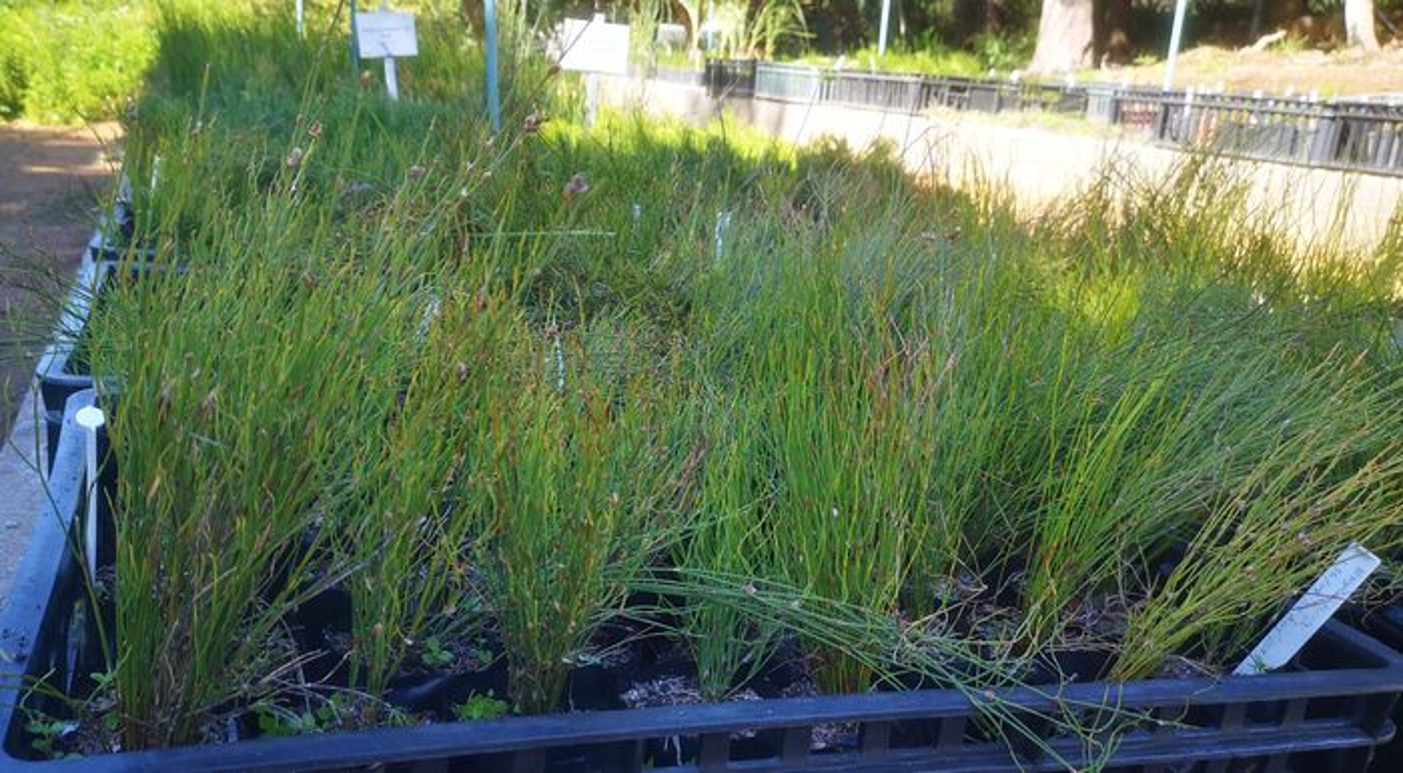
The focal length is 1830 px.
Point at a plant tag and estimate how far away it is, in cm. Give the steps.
Location: (91, 527)
Opposite edges: (91, 405), (91, 575)
Size in the image = 575 - 405 = 170 px
True size ~ 9.7 cm
Depth = focal length * true size / size in the image = 1830 * 9.7 / 170 = 104.4 cm
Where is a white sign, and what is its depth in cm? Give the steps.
Location: (1309, 611)
Opposite edges: (1245, 675), (1369, 553)
Size in the image = sqrt((1369 - 1245)**2 + (675 - 553)**2) = 174 px
True size ~ 10.8 cm
Depth = focal length * true size / size in the image = 1830 * 10.8 / 174 = 113.6 cm
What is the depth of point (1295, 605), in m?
1.147
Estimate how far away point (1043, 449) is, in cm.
128.3
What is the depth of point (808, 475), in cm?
116.7
